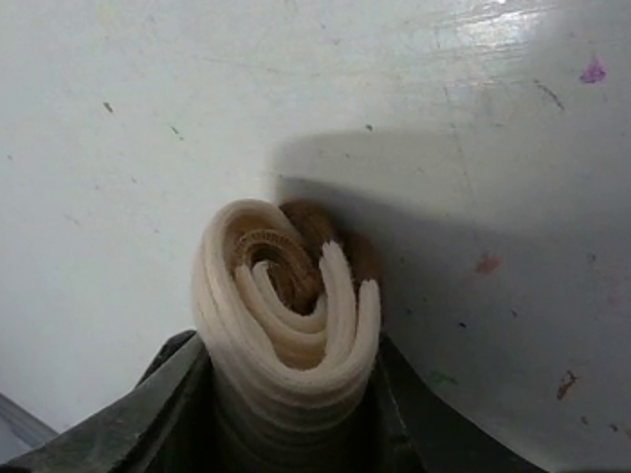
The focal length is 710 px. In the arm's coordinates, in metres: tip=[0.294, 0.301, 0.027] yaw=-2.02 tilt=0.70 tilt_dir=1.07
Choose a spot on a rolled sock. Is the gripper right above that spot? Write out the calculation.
Rolled sock: pixel (278, 307)
Spot straight below the gripper: (342, 299)
Gap right in the picture ≈ 0.003 m
Gap up in the picture ≈ 0.021 m
Picture right, in the arm's axes = (cos(yaw), sin(yaw)) = (cos(-2.02), sin(-2.02)) = (-0.434, -0.901)
Picture up, in the arm's axes = (-sin(yaw), cos(yaw)) = (0.901, -0.434)
Move = gap right · picture right + gap up · picture up = 0.003 · (-0.434, -0.901) + 0.021 · (0.901, -0.434) = (0.018, -0.012) m
Goal = tip + move = (0.294, 0.301) + (0.018, -0.012) = (0.312, 0.289) m
Distance to move = √(0.018² + (-0.012)²) = 0.022 m
Lined up (within 0.02 m)? 0.022 ≥ 0.02, so no
